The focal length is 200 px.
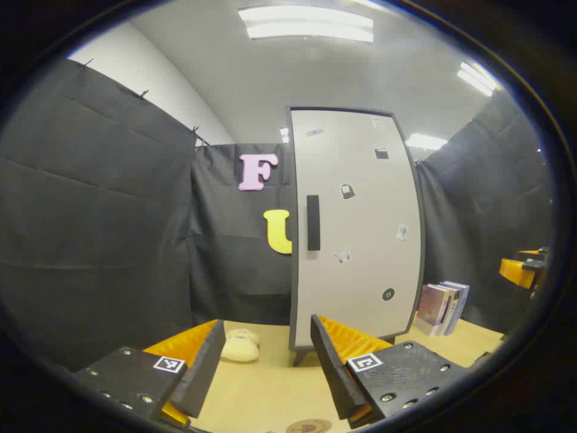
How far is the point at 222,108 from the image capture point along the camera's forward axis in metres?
2.301

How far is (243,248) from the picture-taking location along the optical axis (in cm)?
114.6

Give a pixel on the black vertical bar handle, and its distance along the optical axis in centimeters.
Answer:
[312, 222], 44.3 centimeters

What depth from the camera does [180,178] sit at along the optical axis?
1.131 metres

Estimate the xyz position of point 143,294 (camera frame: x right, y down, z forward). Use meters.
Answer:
(-0.690, 0.440, 0.668)

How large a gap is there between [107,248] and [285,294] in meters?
1.001

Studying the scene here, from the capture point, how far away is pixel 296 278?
447mm

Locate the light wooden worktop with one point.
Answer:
(262,390)

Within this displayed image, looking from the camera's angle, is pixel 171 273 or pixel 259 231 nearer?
pixel 171 273

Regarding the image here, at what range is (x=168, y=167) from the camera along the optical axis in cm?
101.4

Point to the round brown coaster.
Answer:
[308, 426]

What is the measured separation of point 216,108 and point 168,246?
2.456m

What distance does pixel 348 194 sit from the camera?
0.453 m

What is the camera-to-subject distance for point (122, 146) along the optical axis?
628mm

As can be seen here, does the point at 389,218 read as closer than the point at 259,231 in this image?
Yes

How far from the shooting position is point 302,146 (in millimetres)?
486

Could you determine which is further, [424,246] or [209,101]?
[209,101]

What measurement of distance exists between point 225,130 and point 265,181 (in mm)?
2177

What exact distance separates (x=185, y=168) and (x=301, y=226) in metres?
1.146

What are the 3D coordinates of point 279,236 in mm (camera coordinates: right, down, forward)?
(-54, 145, 1210)
